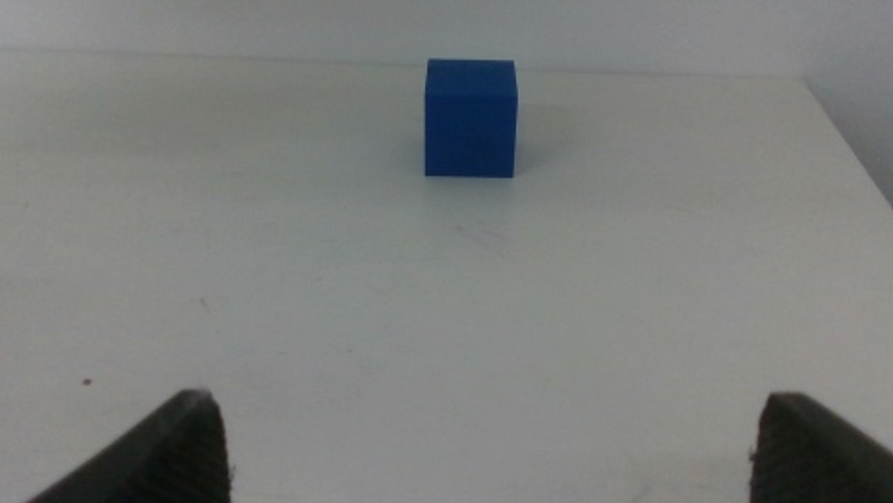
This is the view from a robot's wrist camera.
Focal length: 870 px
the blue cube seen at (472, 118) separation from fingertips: 37 cm
